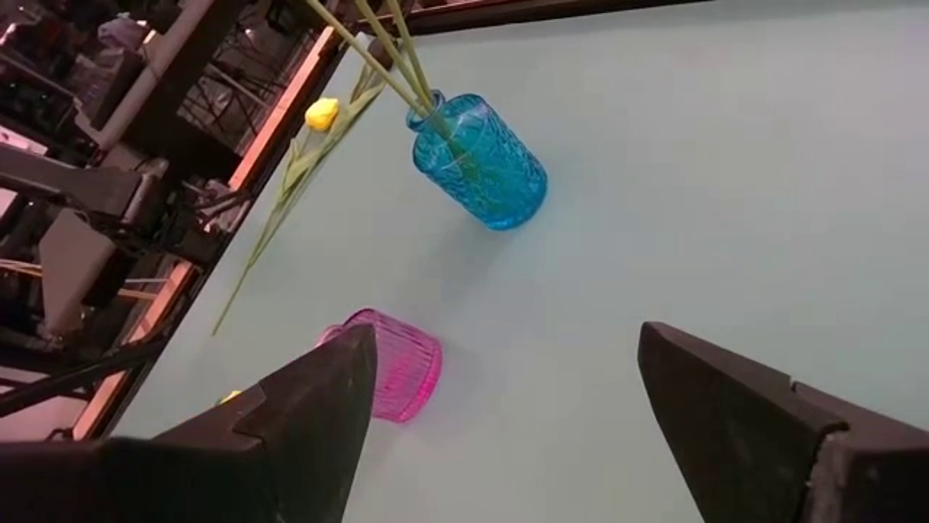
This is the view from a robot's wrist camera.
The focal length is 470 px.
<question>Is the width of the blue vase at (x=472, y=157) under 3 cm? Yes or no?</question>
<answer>no</answer>
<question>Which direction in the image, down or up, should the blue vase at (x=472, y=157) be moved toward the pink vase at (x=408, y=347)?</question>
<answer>down</answer>
